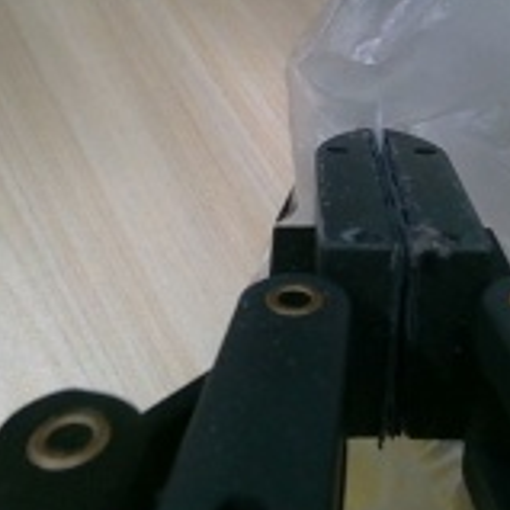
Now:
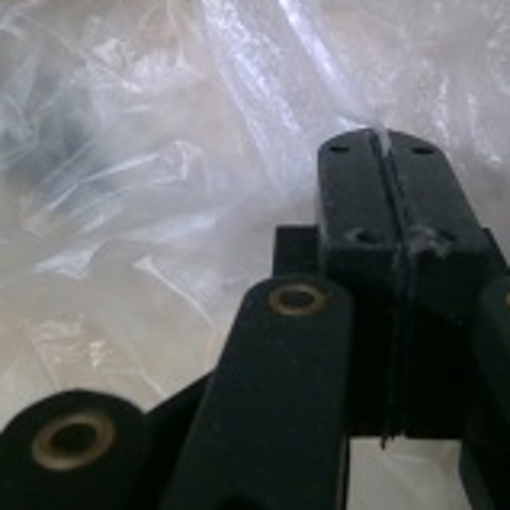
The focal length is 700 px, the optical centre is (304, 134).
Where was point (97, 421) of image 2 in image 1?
on the gripper
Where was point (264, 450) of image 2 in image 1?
on the gripper
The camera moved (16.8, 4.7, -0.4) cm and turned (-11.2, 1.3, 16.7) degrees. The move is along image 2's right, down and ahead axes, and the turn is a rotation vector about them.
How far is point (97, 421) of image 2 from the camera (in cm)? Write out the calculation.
In image 1: it moves with the camera, so can't triangulate
Estimated depth ≈ 5.6 cm
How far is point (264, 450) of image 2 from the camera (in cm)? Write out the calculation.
In image 1: it moves with the camera, so can't triangulate
Estimated depth ≈ 5.2 cm
